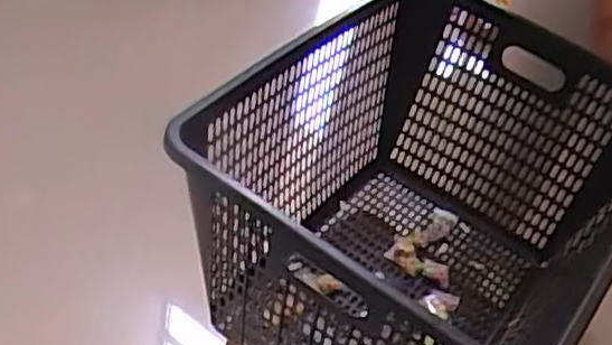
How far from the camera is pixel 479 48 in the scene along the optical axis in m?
1.139

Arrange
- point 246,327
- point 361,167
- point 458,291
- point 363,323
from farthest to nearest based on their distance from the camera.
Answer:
point 361,167, point 458,291, point 246,327, point 363,323

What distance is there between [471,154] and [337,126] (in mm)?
239

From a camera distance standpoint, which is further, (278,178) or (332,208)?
(332,208)

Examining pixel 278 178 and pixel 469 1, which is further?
pixel 469 1

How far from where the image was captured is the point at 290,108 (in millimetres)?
967

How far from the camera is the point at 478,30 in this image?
1.124 m

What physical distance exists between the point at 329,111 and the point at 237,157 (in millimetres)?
221

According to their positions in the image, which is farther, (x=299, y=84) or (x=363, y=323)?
(x=299, y=84)

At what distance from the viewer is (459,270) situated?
3.757 feet

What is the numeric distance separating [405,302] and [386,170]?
2.112 ft

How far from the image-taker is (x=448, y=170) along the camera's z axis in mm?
1235

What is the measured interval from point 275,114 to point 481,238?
1.470 feet

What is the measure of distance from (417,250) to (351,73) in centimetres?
28.6

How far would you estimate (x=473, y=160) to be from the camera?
1.203 meters

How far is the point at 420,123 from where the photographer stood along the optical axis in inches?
48.44

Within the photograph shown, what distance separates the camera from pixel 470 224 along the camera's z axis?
1.211 m

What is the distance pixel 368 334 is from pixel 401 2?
59.5 centimetres

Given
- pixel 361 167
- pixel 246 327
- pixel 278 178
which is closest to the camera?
pixel 246 327

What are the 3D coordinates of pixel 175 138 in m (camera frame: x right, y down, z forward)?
(-0.125, -0.033, 0.738)

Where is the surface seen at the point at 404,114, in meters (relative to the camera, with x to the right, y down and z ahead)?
(0.162, -0.094, 1.245)

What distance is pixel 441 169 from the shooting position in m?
1.240

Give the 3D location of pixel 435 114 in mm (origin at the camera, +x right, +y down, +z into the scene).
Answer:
(209, -92, 1215)
